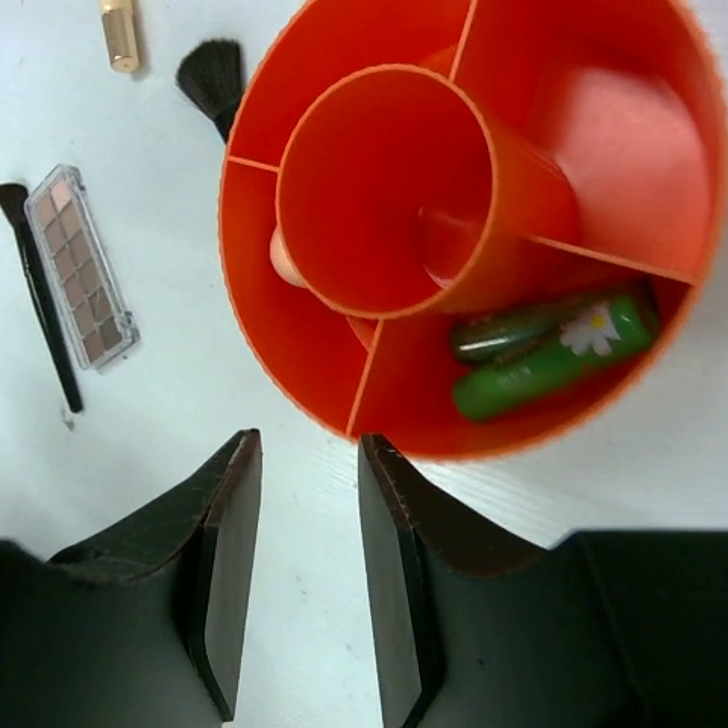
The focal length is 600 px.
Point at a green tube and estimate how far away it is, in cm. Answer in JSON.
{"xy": [618, 329], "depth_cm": 16.7}
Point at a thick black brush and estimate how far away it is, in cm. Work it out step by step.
Pixel: (210, 72)
Edge pixels: (197, 106), (242, 68)
Apparent size = √((242 - 197)² + (106 - 68)²) = 59 px
True size ≈ 3.0 cm
Distance = focal length · true size / apparent size = 600 · 3.0 / 59 = 30.5 cm
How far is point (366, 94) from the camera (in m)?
0.153
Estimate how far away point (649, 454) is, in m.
0.225
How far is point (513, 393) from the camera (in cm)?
19.3
